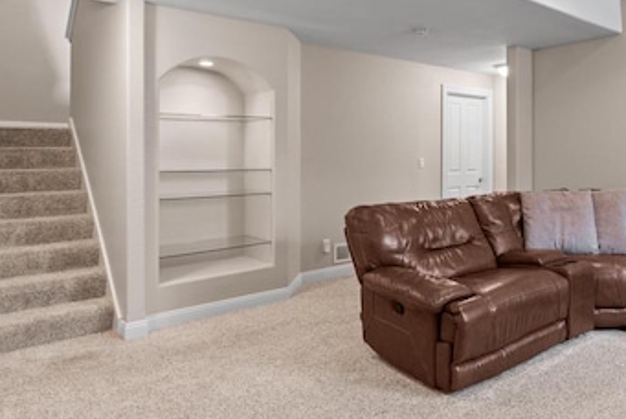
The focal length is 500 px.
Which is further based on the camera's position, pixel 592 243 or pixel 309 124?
pixel 309 124

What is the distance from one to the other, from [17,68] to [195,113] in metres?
2.98

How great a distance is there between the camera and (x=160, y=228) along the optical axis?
471 cm

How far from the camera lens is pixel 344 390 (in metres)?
2.86

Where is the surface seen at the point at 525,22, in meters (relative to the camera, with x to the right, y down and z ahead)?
(1.82, -1.59, 3.91)

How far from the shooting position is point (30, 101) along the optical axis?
6.61 meters

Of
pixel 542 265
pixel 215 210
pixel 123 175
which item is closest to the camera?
pixel 542 265

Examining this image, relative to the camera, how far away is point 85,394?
309 centimetres

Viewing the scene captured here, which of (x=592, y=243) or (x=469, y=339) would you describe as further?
(x=592, y=243)

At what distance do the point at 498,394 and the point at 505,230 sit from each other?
1.48m

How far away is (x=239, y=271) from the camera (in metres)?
4.56

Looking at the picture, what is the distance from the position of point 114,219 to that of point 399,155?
122 inches

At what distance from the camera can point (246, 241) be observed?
16.4 ft

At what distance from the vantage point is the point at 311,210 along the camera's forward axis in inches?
212

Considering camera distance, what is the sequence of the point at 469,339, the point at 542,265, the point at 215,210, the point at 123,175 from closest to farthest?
the point at 469,339 → the point at 542,265 → the point at 123,175 → the point at 215,210

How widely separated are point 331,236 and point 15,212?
9.01ft

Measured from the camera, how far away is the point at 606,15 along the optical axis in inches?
156

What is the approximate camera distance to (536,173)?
4.99 meters

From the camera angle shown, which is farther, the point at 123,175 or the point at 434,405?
the point at 123,175

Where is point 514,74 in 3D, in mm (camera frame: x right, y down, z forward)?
(2135, -1422, 4908)

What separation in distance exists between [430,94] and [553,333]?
12.3 feet

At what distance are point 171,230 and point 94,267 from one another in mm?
627

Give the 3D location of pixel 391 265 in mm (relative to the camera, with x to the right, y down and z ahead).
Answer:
(522, 349, 3221)
